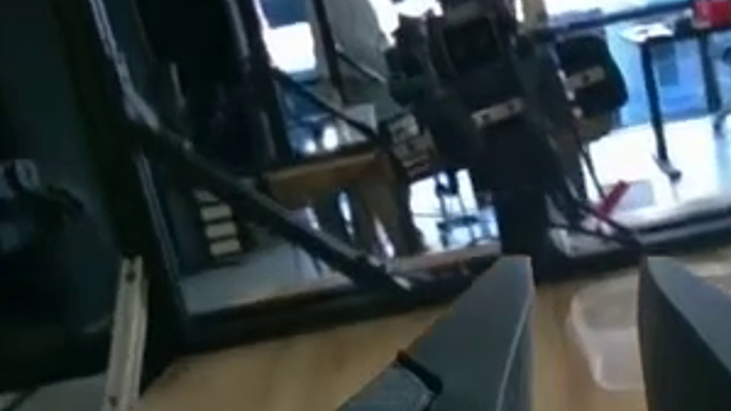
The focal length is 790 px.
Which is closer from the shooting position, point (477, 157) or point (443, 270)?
point (477, 157)

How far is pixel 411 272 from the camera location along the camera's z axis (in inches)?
31.96

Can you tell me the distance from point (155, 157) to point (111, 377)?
0.205 m

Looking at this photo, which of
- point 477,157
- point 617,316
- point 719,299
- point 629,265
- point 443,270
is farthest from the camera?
point 443,270

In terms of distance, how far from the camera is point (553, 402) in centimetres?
53.0

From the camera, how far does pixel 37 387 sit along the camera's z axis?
869 millimetres

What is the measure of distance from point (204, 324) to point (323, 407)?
249mm

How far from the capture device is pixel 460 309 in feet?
0.288

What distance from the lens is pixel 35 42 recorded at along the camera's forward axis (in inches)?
143.57

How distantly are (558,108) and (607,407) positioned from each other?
0.710ft

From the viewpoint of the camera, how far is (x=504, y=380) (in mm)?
71

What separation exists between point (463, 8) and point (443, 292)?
0.280 m

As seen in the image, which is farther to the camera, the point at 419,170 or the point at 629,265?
the point at 629,265

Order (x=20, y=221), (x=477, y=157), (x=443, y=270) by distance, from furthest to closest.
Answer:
(x=20, y=221), (x=443, y=270), (x=477, y=157)

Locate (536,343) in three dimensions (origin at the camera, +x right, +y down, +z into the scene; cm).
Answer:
(13.9, 11.2, 63.5)

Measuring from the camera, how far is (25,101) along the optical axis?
3.586m

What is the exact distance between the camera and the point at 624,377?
520 millimetres

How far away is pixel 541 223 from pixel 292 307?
26.4cm

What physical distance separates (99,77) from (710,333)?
0.769 m

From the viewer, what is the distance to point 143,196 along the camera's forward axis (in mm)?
805

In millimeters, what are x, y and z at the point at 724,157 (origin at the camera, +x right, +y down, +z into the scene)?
(1837, -240, 3818)

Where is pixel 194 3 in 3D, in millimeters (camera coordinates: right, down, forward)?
(-674, -825, 3398)
